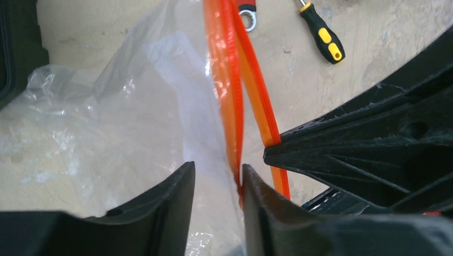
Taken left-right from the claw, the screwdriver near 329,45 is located 15.7 centimeters to the right.
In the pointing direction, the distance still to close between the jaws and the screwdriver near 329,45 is 24.2 centimeters.
